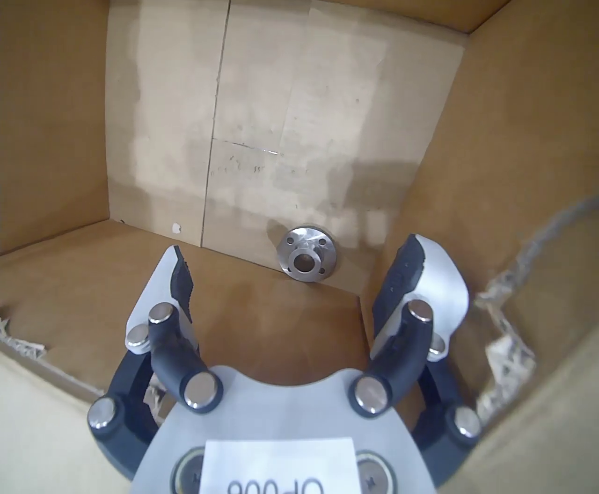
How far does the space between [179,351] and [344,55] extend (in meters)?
0.210

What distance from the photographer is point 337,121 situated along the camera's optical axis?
0.588 feet

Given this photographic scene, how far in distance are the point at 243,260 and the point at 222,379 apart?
7.30 inches

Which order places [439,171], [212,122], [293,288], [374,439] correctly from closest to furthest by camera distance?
[374,439] < [439,171] < [212,122] < [293,288]

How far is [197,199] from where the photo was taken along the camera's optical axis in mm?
221

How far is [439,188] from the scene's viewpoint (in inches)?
5.73

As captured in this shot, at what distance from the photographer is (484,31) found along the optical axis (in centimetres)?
12.5

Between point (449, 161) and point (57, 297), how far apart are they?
0.275m

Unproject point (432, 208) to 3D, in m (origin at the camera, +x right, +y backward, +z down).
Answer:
(0.098, -0.147, -0.021)

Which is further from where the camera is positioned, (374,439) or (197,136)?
(197,136)

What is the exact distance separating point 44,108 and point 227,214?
6.47 inches

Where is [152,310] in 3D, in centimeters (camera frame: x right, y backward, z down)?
(-4.9, -8.2, 2.6)

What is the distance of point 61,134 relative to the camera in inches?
7.08

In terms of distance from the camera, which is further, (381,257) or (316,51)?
(381,257)

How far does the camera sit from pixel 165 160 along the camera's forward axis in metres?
0.213

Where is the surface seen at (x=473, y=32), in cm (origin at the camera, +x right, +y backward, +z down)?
(13.1, -13.7, -14.6)

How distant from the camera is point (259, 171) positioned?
20.1 cm

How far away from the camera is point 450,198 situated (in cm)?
13.2

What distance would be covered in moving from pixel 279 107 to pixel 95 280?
0.638 feet

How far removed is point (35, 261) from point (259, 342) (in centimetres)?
18.3

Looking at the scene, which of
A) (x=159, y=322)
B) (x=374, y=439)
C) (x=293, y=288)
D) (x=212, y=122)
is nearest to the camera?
(x=374, y=439)

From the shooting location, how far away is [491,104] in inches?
4.39

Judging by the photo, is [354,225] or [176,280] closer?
[176,280]
